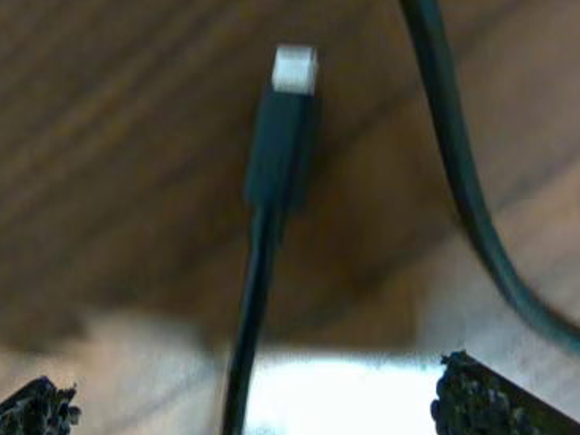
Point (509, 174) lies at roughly 0.109 m from the camera.
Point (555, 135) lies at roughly 0.108 m from the camera.
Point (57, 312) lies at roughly 0.109 m from the camera.
